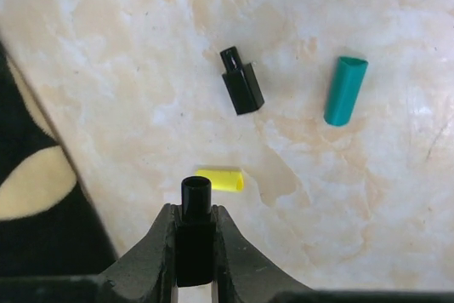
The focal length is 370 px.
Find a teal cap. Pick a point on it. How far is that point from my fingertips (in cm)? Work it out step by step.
Where the fingertips would meet: at (197, 215), depth ≈ 14.9 cm
Teal cap: at (349, 65), depth ≈ 15.7 cm
Ahead = object depth - fingertip depth = 15.7 - 14.9 = 0.8 cm
Right of the fingertips ≈ 6.6 cm
Down from the fingertips ≈ -6.3 cm
Distance = √(ahead² + right² + down²) = √(0.8² + 6.6² + (-6.3)²) = 9.2 cm
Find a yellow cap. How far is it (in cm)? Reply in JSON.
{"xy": [227, 180], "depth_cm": 22.5}
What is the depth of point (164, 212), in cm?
13.1
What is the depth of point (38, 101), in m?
0.276
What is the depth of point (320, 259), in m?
0.233
